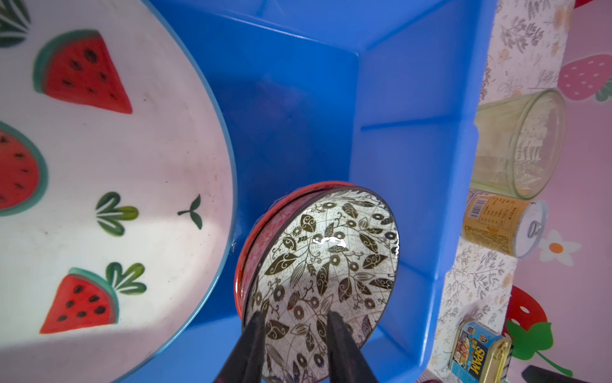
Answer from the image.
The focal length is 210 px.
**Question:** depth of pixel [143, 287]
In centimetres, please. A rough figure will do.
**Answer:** Roughly 12 cm

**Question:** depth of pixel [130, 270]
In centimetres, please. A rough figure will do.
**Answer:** Roughly 12 cm

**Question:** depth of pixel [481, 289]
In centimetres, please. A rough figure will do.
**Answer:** Roughly 38 cm

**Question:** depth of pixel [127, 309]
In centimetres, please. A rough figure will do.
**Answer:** Roughly 12 cm

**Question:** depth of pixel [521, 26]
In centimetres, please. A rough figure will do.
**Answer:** Roughly 28 cm

